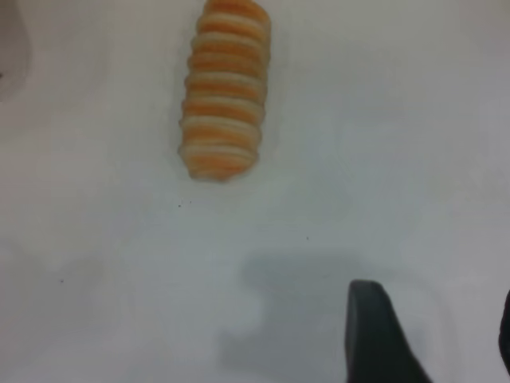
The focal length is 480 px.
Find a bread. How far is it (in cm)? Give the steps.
Location: (224, 112)
Endpoints: (185, 84), (265, 94)
Apparent size = sqrt((265 - 185)^2 + (94 - 84)^2) = 81 px
Actual size: about 6.2 cm
Distance = focal length * actual size / apparent size = 480 * 6.2 / 81 = 36.7 cm
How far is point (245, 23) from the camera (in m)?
0.371
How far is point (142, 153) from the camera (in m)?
0.391
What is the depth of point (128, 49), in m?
0.404
